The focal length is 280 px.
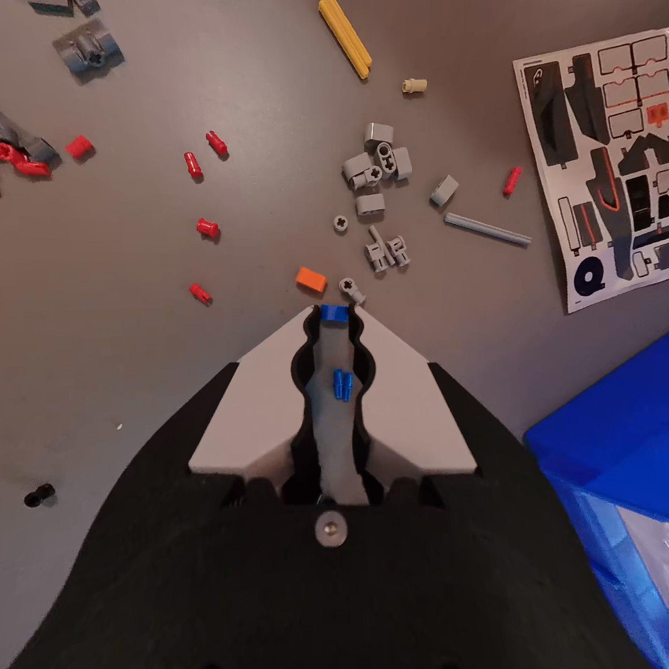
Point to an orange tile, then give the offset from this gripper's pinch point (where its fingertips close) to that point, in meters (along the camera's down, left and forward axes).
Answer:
[311,278], offset (-0.014, 0.013, -0.005)

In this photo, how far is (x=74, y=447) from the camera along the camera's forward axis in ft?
0.472

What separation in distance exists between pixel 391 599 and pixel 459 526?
17 mm

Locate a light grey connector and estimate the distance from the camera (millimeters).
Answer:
(351, 289), 151 millimeters

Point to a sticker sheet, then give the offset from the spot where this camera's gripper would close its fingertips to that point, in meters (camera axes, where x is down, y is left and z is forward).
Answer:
[597,163], offset (-0.090, -0.160, 0.019)

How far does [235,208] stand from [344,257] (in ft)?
0.205

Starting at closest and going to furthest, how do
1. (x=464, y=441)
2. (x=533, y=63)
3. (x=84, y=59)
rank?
(x=464, y=441), (x=84, y=59), (x=533, y=63)

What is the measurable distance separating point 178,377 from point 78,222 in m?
0.089

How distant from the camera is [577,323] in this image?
7.07 inches

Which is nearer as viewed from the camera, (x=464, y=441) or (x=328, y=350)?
(x=464, y=441)

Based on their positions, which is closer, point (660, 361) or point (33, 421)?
point (33, 421)

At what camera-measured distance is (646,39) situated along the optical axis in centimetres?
17.0

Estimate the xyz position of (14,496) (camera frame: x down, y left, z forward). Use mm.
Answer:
(81, 161, 141)

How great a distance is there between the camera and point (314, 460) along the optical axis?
162 mm

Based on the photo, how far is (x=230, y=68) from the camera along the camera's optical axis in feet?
0.462

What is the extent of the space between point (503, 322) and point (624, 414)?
0.244ft

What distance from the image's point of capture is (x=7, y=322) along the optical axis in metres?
0.135

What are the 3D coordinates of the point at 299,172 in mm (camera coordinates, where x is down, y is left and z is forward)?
(-86, 18, 150)

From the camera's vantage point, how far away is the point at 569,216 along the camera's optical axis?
17.0 centimetres

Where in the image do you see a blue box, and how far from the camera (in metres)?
(615, 434), 0.140 metres

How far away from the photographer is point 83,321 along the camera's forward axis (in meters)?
0.140
